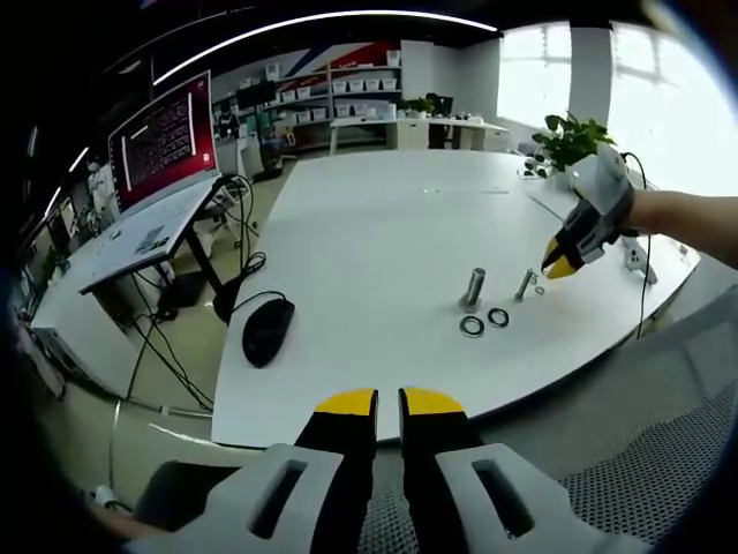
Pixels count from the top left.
I'm wondering how far the point at x=375, y=222 is from the point at x=533, y=331. Report lengths in m. Tell me briefly.
Roughly 0.40 metres in a straight line.
I'd like the distance from the camera to the point at x=352, y=76. Report lengths in m. Tell me briefly.
Maybe 3.55 metres.
nearer the camera? the point at x=533, y=331 or the point at x=375, y=222
Tell me briefly.
The point at x=533, y=331 is closer.
Which one's nearer, the point at x=188, y=196 or the point at x=345, y=95? Tell me briefly.
The point at x=188, y=196 is nearer.
What distance is the point at x=476, y=88 from the camera at? Report lengths in m. Tell me briefly.
The point at x=476, y=88 sits about 3.36 metres away.
What's the camera's distance to the point at x=540, y=104? Report lengths in m. Tell me briefly.
Roughly 2.18 metres from the viewpoint.
